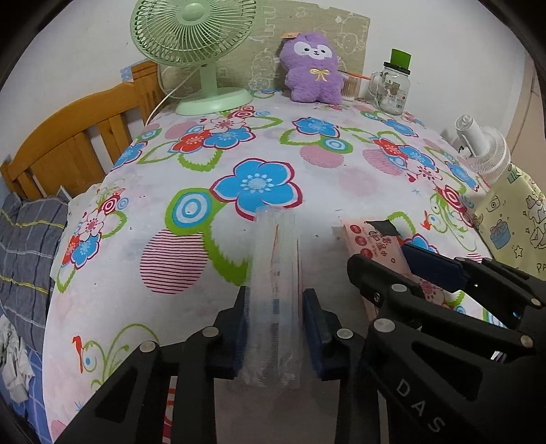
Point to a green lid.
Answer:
(400, 58)

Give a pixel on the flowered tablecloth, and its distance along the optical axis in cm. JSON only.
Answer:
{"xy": [238, 153], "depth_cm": 23.3}

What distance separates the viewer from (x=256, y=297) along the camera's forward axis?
0.10m

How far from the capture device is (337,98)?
1.253ft

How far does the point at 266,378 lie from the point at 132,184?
238 millimetres

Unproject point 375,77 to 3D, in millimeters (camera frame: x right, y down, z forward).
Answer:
(260, -419, 378)

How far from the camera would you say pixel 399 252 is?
0.409 ft

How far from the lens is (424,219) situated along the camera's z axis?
177mm

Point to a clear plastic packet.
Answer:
(274, 279)

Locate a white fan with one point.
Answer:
[481,150]

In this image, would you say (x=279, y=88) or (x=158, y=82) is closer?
(x=158, y=82)

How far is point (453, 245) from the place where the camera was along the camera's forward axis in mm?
158

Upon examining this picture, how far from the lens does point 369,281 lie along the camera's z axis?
9.8cm

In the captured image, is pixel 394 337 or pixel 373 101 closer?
pixel 394 337

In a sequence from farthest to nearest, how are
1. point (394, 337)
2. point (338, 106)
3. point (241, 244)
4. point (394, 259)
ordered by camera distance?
point (338, 106)
point (241, 244)
point (394, 259)
point (394, 337)

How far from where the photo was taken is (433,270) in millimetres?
104

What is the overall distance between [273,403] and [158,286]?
0.347 ft

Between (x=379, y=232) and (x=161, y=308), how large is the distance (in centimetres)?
15.7

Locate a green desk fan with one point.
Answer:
[194, 41]

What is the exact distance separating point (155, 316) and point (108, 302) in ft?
0.16

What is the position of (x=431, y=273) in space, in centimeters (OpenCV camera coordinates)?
(9.9, 2.2, 10.5)

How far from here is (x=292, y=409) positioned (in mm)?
86
